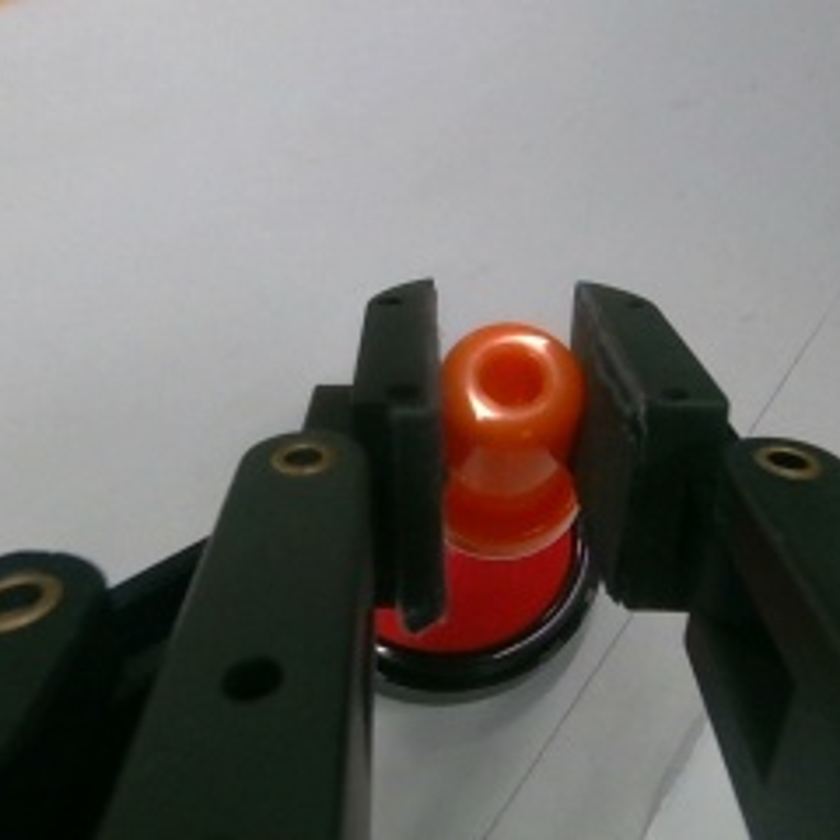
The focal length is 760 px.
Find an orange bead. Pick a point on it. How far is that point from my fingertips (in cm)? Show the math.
Where the fingertips would meet: at (485, 387), depth ≈ 10.8 cm
Orange bead: at (509, 372), depth ≈ 10.2 cm
Forward = object depth − fingertip depth = 10.2 − 10.8 = -0.6 cm
Right of the fingertips ≈ 0.3 cm
Down from the fingertips ≈ -0.2 cm
Straight-line distance = √(forward² + right² + down²) = √((-0.6)² + 0.3² + (-0.2)²) = 0.7 cm
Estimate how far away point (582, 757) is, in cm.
14.5
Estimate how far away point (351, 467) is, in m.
0.073
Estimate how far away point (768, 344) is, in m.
0.217
